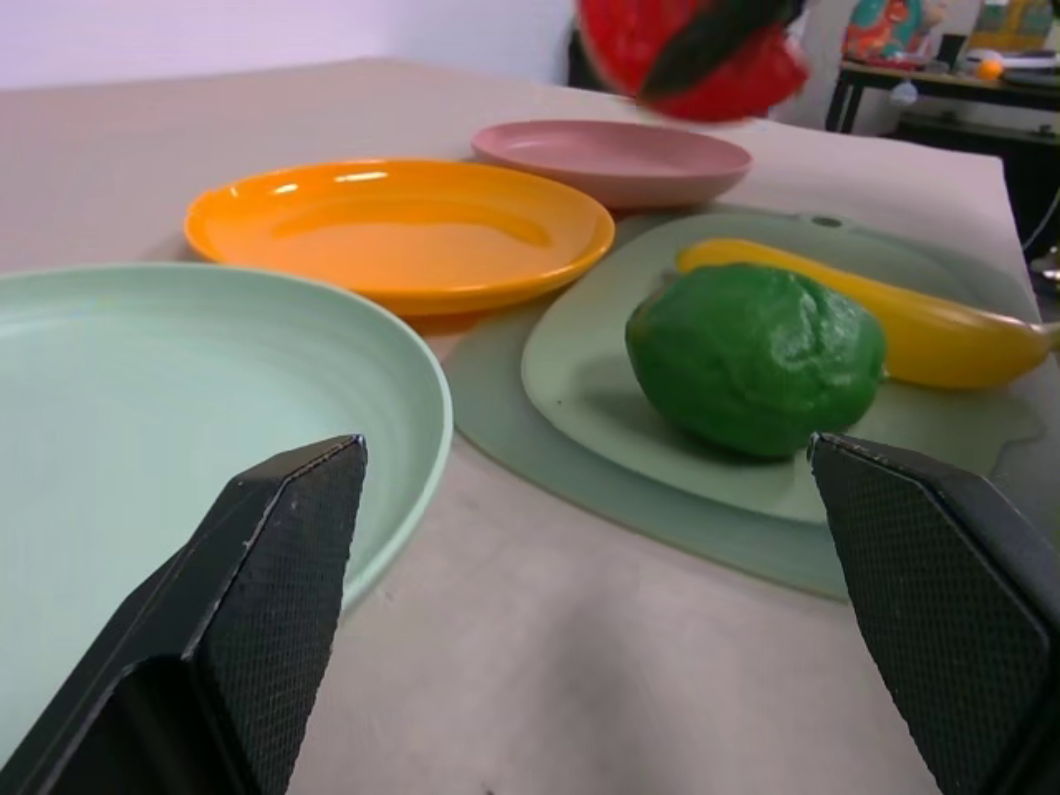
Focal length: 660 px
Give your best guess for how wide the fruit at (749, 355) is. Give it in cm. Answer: Approximately 6.4 centimetres.
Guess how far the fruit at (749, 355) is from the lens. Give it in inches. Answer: 6.3 inches, roughly.
